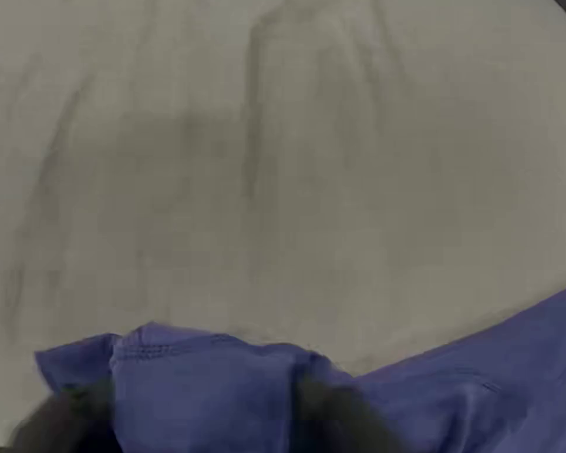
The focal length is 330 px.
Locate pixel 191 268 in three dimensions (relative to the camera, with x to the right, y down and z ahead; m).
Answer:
(-0.035, 0.016, 0.124)

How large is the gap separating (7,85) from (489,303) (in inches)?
11.86

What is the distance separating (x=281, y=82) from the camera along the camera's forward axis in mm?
177

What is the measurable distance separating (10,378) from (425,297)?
184 mm

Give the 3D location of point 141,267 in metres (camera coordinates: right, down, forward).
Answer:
(-0.054, 0.016, 0.118)

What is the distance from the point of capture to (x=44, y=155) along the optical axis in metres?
0.129

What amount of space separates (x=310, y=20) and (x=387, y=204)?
0.147 metres

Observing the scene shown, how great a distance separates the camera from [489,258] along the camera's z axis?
0.167m

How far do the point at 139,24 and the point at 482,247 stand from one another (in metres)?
0.245

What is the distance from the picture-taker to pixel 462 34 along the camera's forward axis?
0.889 ft

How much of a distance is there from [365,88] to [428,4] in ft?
0.650

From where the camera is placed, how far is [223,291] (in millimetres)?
124

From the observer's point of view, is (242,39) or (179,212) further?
(242,39)

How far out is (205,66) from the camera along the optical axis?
17.1 cm

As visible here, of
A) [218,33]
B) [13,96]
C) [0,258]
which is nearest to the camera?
[0,258]

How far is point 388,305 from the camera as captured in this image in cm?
14.2

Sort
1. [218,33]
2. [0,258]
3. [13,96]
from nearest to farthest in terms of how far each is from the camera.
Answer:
[0,258] < [13,96] < [218,33]

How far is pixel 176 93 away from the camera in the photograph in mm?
159

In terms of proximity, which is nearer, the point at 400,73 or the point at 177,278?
the point at 177,278

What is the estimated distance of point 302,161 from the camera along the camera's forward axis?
0.158 metres

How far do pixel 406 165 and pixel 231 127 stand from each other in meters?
0.095

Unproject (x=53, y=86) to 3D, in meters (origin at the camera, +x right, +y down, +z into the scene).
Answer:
(-0.124, -0.081, 0.145)

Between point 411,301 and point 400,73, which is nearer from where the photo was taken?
point 411,301
